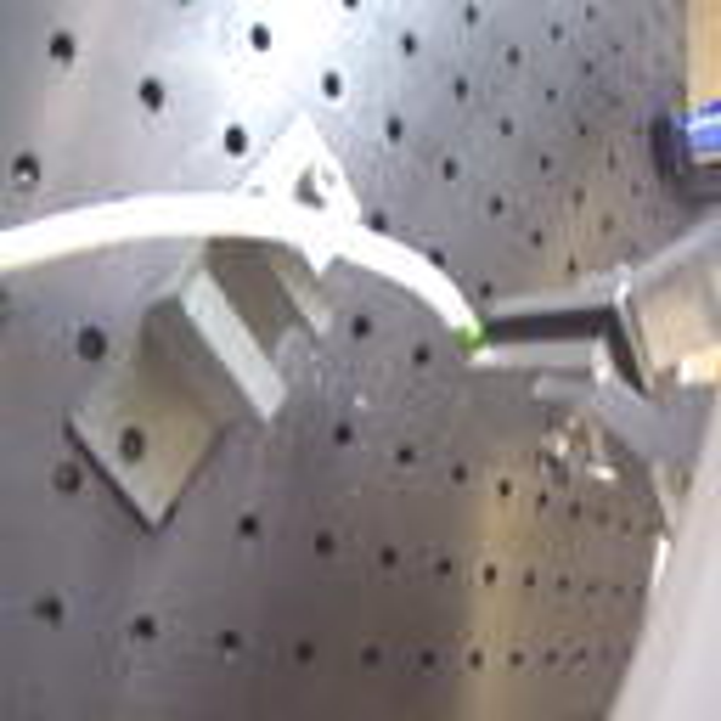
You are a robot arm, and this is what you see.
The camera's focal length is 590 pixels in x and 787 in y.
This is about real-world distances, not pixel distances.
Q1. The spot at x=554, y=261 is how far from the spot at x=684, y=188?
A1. roughly 146 millimetres

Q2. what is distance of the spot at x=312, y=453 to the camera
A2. roughly 166 millimetres

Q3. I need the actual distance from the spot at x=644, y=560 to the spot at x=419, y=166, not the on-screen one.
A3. roughly 203 millimetres

